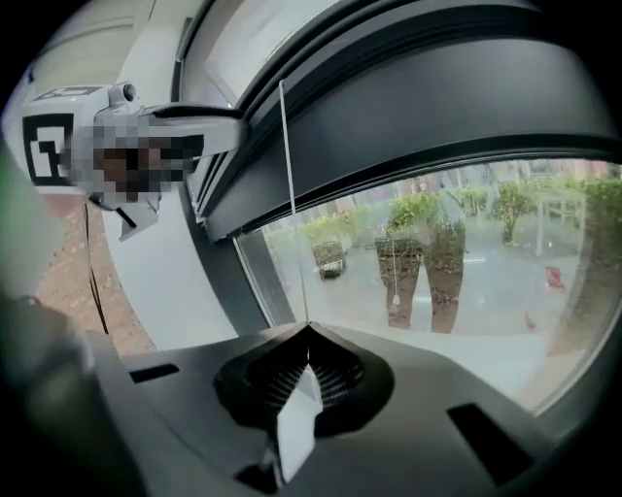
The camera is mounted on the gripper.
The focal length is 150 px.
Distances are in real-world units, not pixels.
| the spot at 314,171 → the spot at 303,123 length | 0.038 metres |
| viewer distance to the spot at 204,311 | 0.388 metres |
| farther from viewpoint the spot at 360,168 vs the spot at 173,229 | the spot at 173,229 |
